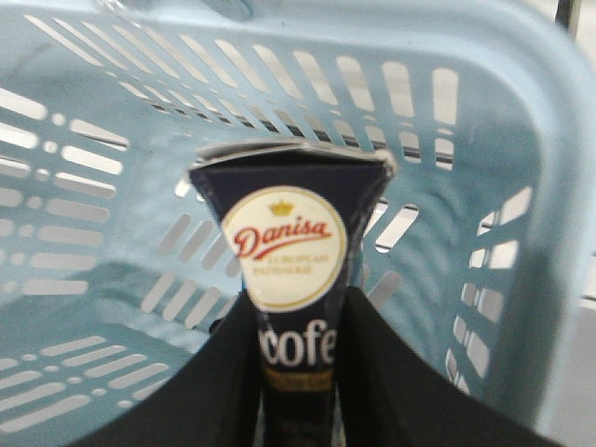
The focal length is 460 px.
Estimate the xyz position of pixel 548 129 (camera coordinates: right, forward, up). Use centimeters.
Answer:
(7.0, 13.0, 2.2)

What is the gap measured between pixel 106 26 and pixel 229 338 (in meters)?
0.162

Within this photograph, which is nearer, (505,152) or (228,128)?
(505,152)

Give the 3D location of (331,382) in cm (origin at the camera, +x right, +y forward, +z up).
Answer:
(0.6, 7.5, -2.8)

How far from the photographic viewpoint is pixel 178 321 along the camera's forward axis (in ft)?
1.018

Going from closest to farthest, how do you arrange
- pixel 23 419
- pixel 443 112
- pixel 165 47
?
pixel 443 112, pixel 165 47, pixel 23 419

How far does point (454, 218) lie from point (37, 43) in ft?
0.767

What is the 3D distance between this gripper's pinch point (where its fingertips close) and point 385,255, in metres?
0.166

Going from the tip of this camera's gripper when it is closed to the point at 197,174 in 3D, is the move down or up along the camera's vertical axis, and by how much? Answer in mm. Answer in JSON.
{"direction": "up", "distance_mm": 37}

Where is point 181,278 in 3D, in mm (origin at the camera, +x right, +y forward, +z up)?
(-80, 316, -48)

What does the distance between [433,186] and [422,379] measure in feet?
0.660

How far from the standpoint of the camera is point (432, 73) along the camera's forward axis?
0.151 m

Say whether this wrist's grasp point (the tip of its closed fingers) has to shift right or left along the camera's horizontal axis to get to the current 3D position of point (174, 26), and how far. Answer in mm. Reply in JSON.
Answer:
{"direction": "left", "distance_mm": 46}

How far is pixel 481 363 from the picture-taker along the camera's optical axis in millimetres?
147

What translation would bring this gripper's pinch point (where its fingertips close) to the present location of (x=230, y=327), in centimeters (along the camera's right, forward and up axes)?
(-1.4, -2.8, 0.6)

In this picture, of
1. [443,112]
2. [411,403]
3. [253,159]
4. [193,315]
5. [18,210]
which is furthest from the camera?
[193,315]

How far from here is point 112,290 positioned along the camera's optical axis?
322mm

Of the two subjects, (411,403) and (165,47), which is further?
(165,47)

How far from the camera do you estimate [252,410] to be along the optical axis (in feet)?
0.222

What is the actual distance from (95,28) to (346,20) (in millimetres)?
121

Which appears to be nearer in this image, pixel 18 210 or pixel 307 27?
pixel 307 27

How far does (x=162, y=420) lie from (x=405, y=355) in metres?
0.041

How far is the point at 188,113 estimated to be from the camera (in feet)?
0.973

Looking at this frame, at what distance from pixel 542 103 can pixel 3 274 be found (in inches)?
11.31

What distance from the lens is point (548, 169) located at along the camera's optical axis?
124 mm

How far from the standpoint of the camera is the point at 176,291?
1.033 feet

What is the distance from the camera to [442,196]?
0.261 metres
